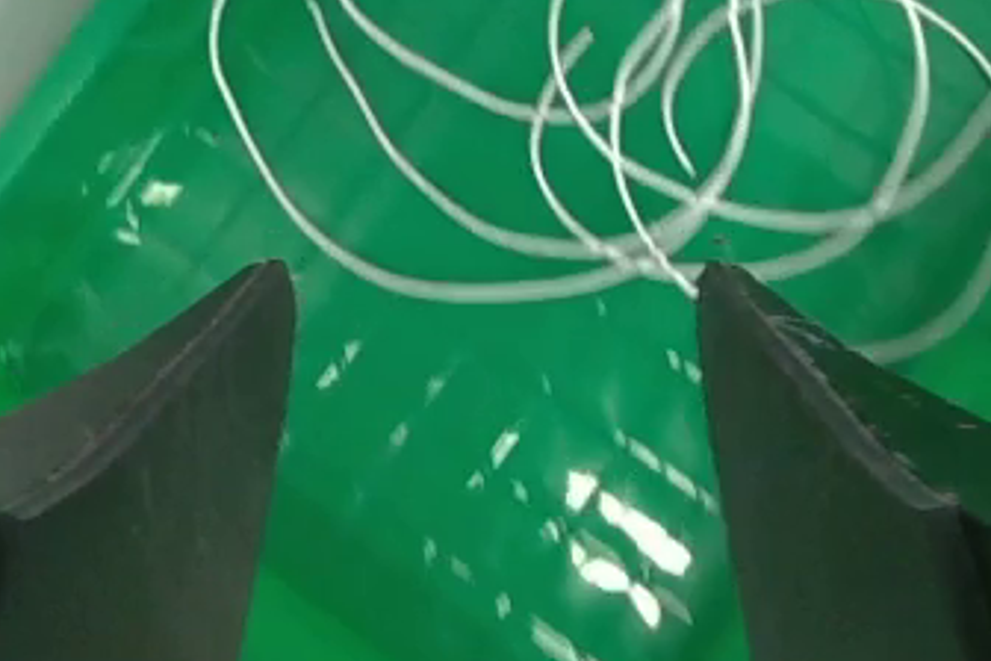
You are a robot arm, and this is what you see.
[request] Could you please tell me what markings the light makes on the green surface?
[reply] It makes scattered bright white streaks and patches of glare.
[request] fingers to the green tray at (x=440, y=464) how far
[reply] Around 18.7 cm
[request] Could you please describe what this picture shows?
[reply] Two dark gripper fingers reach over a shiny green surface on which loose, thin white cords or tubes are lying.
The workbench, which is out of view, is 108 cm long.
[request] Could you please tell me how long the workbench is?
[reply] The workbench is 108 cm long.
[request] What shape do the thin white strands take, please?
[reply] Curved, overlapping loops
